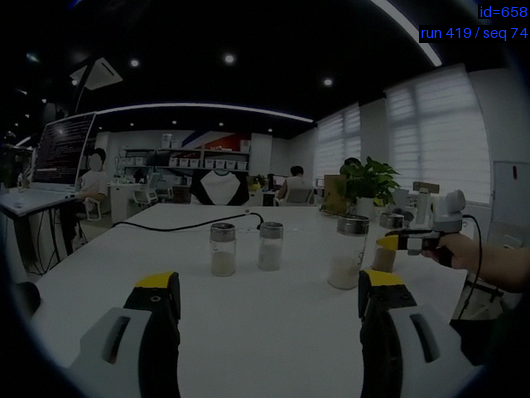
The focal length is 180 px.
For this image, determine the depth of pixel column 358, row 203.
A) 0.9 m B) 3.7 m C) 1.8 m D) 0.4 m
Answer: A) 0.9 m
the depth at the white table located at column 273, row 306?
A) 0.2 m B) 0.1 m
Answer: A) 0.2 m
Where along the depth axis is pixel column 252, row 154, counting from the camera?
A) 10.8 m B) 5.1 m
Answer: B) 5.1 m
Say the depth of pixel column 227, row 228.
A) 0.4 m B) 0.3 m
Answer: B) 0.3 m
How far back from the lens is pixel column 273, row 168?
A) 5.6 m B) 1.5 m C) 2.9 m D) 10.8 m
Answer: A) 5.6 m
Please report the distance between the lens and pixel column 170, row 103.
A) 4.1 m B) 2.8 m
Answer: B) 2.8 m
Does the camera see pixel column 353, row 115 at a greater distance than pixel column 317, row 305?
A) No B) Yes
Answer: B) Yes
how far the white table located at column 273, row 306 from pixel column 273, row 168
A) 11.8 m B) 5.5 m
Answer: B) 5.5 m
